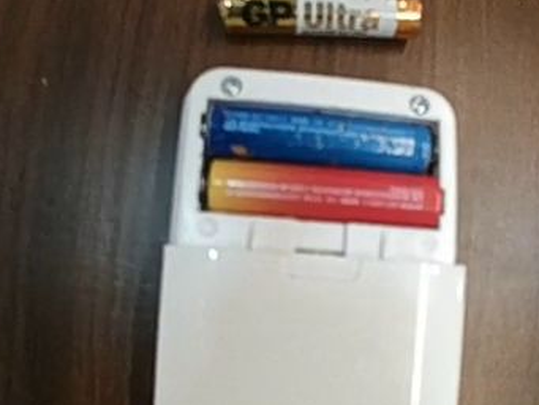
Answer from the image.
> Report the longest visible dimension of the blue battery at pixel 241,132. I need it in cm. A rough figure will do.
4
> Report the longest visible dimension of the red battery at pixel 307,192. I need it in cm. A rough figure will do.
4
> What would you say the width of the blue battery at pixel 241,132 is? I need it in cm. A rough figure will do.
1
